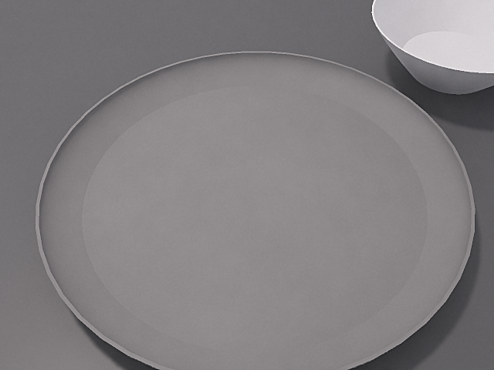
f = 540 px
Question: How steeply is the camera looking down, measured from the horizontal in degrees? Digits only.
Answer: 48

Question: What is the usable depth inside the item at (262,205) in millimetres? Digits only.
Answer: 14

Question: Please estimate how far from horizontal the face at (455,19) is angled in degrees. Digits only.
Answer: 51

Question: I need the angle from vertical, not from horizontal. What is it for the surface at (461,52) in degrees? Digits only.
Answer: 90

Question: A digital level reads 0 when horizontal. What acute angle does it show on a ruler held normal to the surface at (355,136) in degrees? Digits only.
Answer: 90

